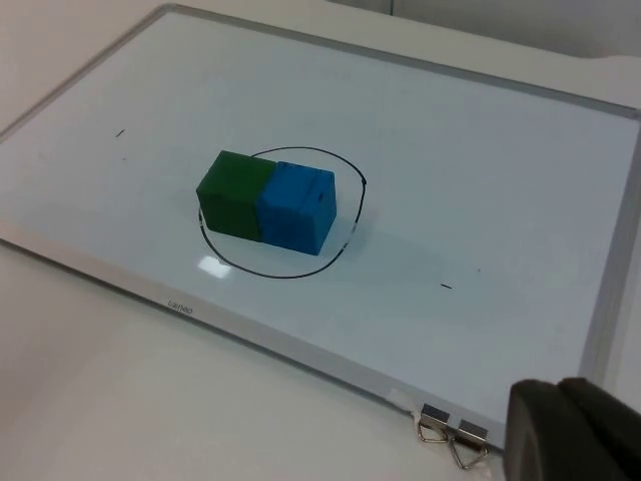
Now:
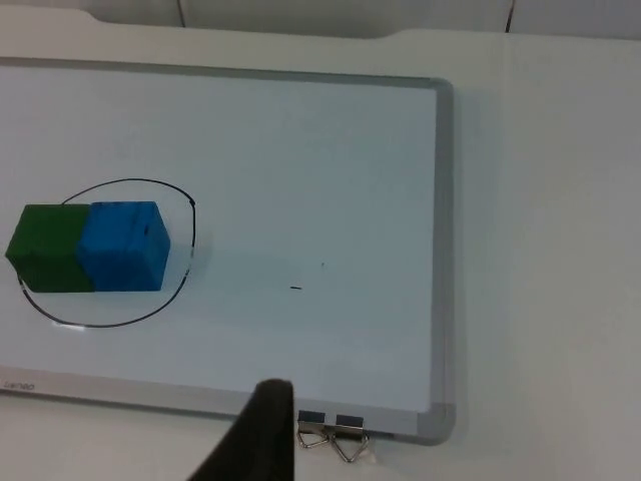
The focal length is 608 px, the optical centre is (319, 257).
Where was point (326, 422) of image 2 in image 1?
[448, 423]
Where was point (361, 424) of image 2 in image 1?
[483, 435]
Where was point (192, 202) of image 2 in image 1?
[364, 181]
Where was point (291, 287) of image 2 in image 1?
[442, 284]
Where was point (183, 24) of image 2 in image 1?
[391, 12]
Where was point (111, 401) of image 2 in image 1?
[254, 343]
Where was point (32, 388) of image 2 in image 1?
[190, 312]
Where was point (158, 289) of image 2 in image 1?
[316, 254]
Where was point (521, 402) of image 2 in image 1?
out of view
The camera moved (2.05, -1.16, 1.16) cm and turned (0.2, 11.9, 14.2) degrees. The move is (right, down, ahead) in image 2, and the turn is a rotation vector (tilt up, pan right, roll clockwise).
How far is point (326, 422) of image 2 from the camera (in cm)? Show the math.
In image 1: (448, 423)
Lens distortion: small
Without the rotation = (448, 423) rotated by (-0.2, -11.9, -14.2) degrees = (357, 400)
Parallax in x = 357 - 326 = 31 px
Pixels from centre = 357 - 319 = 38 px
Depth = (focal length * move right - pixels from centre * move ahead) / parallax = (608 * 2.05 - 38 * 1.16) / 31 = (1246.4 - 44.08) / 31 = 1202.32 / 31 = 38.8 cm
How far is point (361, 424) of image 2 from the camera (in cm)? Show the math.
In image 1: (483, 435)
Lens distortion: small
Without the rotation = (483, 435) rotated by (-0.2, -11.9, -14.2) degrees = (391, 401)
Parallax in x = 391 - 361 = 30 px
Pixels from centre = 391 - 319 = 72 px
Depth = (focal length * move right - pixels from centre * move ahead) / parallax = (608 * 2.05 - 72 * 1.16) / 30 = (1246.4 - 83.52) / 30 = 1162.88 / 30 = 38.8 cm
